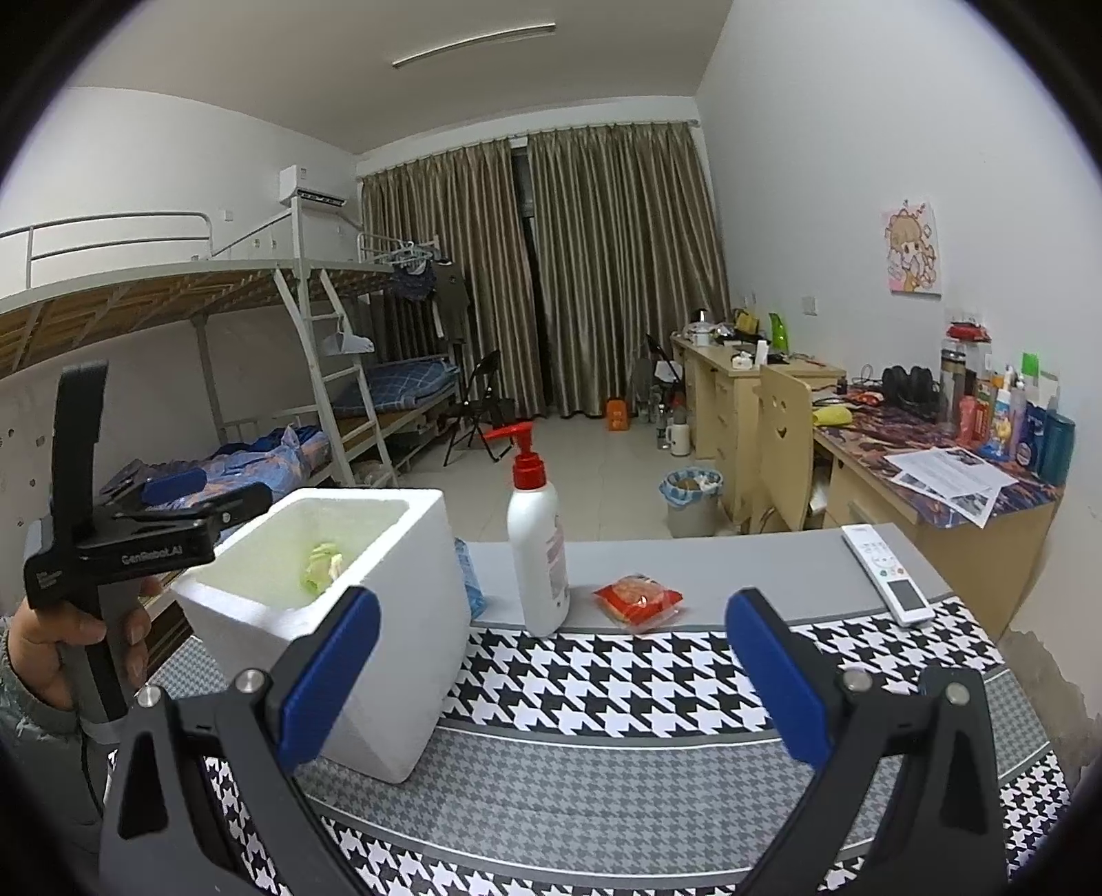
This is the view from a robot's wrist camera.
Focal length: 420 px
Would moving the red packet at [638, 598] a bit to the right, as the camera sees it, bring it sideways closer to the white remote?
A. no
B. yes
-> B. yes
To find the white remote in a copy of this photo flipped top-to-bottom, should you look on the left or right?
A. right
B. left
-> A. right
